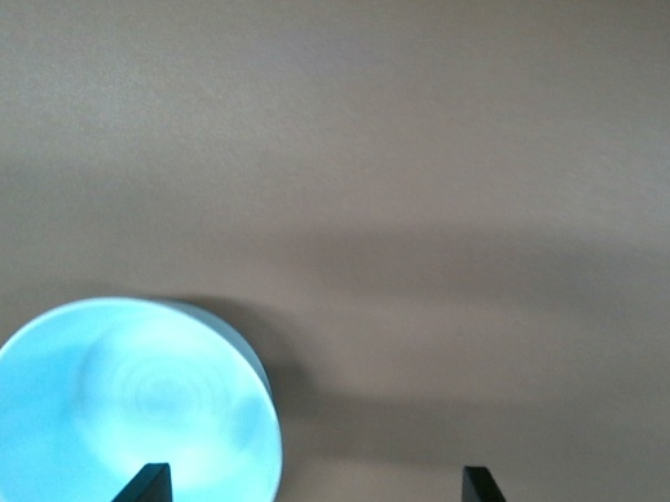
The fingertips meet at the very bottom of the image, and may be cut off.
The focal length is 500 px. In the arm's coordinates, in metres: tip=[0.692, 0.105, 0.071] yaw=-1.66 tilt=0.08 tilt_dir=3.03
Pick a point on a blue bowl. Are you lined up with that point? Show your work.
Blue bowl: at (106, 387)
Spot straight below the gripper: (330, 394)
Error right in the image ≈ -0.102 m
Error up in the image ≈ 0.006 m
Image right, in the arm's axes = (cos(yaw), sin(yaw)) = (cos(-1.66), sin(-1.66)) = (-0.089, -0.996)
Image up, in the arm's axes = (-sin(yaw), cos(yaw)) = (0.996, -0.089)
Move = error right · image right + error up · image up = -0.102 · (-0.089, -0.996) + 0.006 · (0.996, -0.089) = (0.015, 0.101) m
New position = tip + move = (0.692, 0.105) + (0.015, 0.101) = (0.707, 0.206) m
Length of the move = √(0.015² + 0.101²) = 0.102 m
Lined up (within 0.02 m)? 0.102 ≥ 0.02, so no
